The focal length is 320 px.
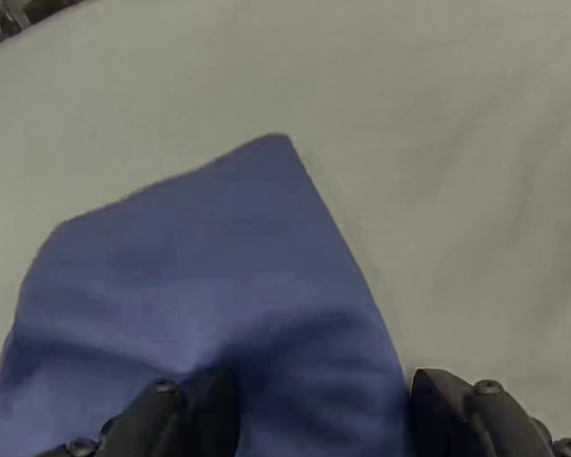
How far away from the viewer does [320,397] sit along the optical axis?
0.319 feet

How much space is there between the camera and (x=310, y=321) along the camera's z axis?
0.109 metres

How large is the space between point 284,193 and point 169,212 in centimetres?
5.1

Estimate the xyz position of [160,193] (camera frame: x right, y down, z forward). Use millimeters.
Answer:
(-58, -16, 144)

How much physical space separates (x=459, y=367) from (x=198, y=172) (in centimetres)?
13.8

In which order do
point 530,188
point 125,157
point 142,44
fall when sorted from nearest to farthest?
1. point 530,188
2. point 125,157
3. point 142,44

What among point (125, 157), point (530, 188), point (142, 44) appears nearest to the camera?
point (530, 188)

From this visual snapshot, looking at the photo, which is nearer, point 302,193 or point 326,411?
point 326,411

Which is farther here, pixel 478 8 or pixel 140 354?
pixel 478 8

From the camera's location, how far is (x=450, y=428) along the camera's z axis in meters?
0.069

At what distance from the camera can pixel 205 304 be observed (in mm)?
117

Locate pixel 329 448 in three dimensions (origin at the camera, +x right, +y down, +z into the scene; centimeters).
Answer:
(1.3, 7.2, 8.9)

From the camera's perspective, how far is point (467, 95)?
16.4 cm

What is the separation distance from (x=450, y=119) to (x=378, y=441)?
6.25 inches

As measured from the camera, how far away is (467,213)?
0.417 feet

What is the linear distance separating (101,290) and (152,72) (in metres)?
0.190

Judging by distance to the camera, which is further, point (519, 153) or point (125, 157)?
point (125, 157)

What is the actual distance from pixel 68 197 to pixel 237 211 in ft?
0.415

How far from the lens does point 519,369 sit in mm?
93

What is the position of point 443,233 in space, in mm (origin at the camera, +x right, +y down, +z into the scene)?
(66, 2, 125)

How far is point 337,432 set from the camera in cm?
9.1

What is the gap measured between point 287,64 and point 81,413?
227 mm

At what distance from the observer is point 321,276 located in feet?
0.385
